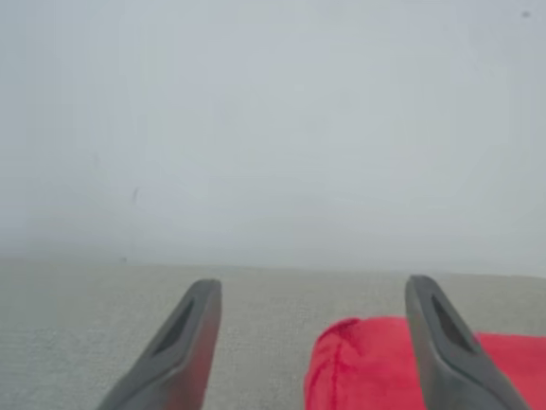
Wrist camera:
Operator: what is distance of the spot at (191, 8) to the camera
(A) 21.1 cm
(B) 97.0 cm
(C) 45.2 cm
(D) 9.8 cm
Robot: (C)
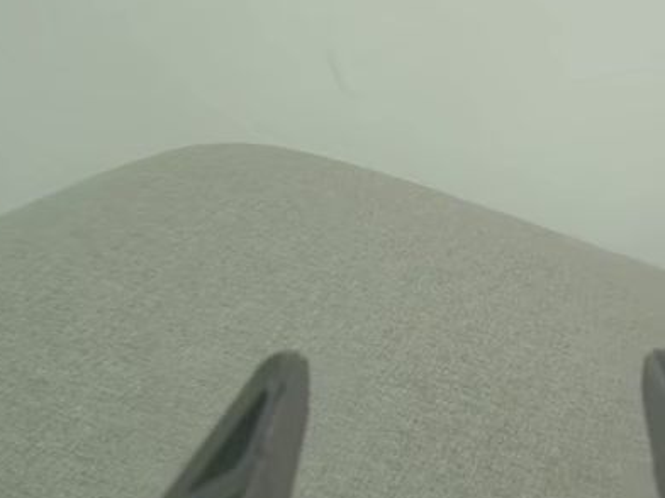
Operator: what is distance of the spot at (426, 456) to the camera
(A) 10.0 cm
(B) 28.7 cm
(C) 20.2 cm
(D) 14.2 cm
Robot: (B)
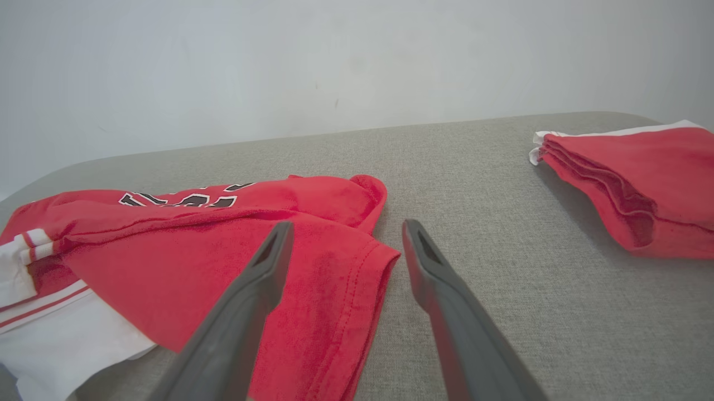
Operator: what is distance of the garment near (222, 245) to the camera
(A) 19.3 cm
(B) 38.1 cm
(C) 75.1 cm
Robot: (A)
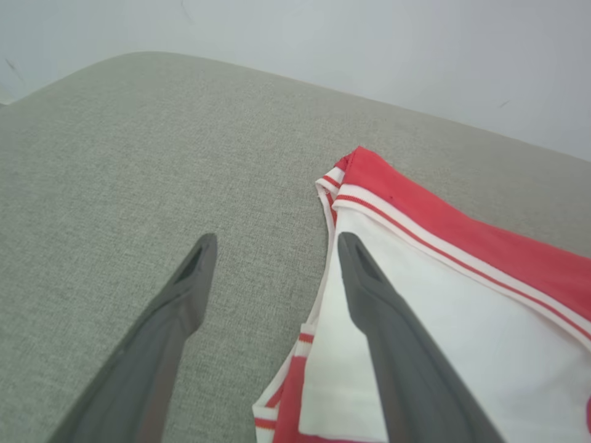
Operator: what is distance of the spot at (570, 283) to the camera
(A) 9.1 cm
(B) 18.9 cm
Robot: (B)
